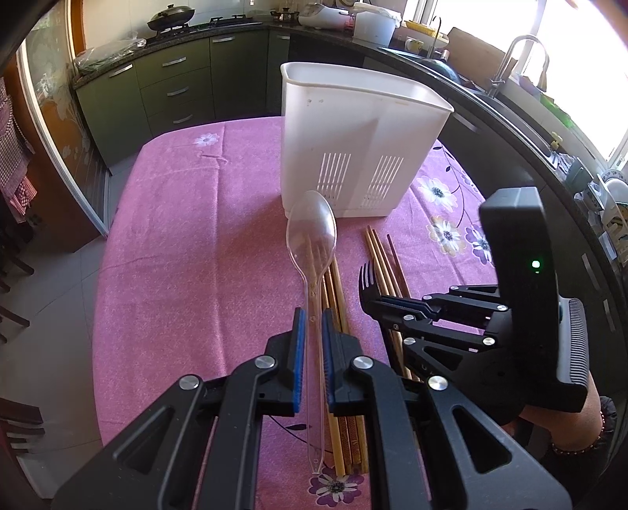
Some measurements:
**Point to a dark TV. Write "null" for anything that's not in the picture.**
null

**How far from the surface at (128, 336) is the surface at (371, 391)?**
Around 23.1 centimetres

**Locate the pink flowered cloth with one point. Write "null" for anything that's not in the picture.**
(188, 235)

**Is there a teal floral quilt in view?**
No

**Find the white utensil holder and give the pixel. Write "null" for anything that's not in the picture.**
(353, 130)

